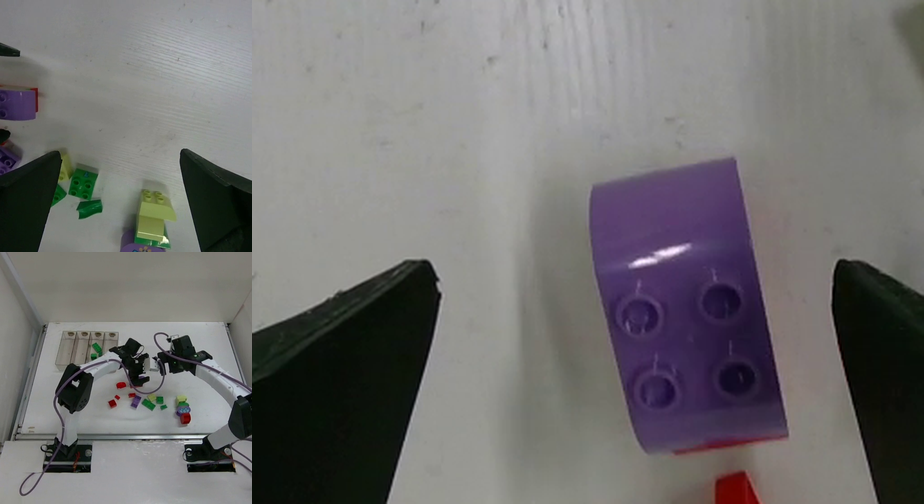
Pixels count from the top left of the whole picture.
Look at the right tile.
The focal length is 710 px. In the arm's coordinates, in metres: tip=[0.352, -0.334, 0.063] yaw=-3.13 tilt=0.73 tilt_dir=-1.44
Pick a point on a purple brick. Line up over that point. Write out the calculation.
Purple brick: pixel (683, 308)
Where the gripper would land: (627, 268)
Gap right in the picture ≈ 0.013 m
Gap up in the picture ≈ -0.004 m
Picture right, in the arm's axes = (cos(yaw), sin(yaw)) = (cos(-3.13), sin(-3.13)) = (-1.000, -0.012)
Picture up, in the arm's axes = (-sin(yaw), cos(yaw)) = (0.012, -1.000)
Move = gap right × picture right + gap up × picture up = 0.013 × (-1.000, -0.012) + (-0.004) × (0.012, -1.000) = (-0.013, 0.004) m
Target = tip + move = (0.352, -0.334) + (-0.013, 0.004) = (0.339, -0.330) m
Length of the move = √((-0.013)² + 0.004²) = 0.014 m
Already lined up (within 0.02 m)? 0.014 < 0.02, so yes
